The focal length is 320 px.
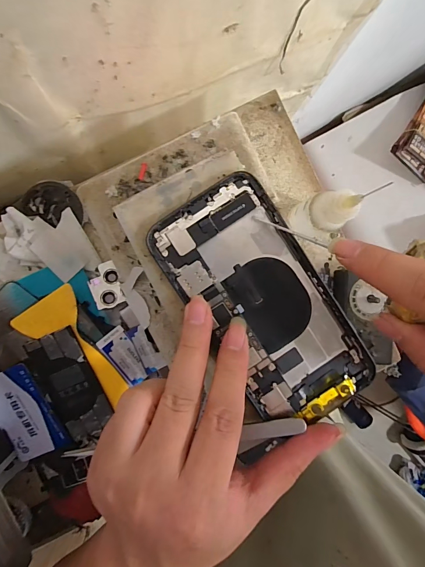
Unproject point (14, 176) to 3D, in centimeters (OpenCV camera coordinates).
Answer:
(-22.3, -12.0, 36.4)

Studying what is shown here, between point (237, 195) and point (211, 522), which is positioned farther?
point (237, 195)

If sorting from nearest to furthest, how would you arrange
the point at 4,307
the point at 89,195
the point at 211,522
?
1. the point at 211,522
2. the point at 89,195
3. the point at 4,307

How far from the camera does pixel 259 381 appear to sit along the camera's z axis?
0.636 feet

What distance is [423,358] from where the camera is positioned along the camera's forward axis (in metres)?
0.152

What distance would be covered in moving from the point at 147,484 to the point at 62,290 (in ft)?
0.605

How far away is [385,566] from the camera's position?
0.712ft

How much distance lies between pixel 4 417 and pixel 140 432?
20.2 cm

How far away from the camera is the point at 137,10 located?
0.238 m

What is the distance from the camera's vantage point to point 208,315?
181 mm

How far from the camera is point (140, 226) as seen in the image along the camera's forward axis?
192 millimetres

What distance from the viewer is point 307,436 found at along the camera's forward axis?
187 millimetres

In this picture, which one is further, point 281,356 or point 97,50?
point 97,50

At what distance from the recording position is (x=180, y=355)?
17.6 cm

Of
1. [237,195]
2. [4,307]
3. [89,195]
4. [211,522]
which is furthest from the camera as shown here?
[4,307]

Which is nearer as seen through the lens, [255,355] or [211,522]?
[211,522]

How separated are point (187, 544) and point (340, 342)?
133 millimetres

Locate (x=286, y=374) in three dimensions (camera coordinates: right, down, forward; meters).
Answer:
(0.045, 0.055, 0.197)

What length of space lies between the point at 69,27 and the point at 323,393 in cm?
29.6

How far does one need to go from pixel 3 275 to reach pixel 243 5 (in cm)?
32.9

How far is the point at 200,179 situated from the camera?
0.193 meters

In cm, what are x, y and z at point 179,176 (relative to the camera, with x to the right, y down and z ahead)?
(-2.0, -6.4, 19.2)

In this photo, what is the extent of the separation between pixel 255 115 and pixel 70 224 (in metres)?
0.209
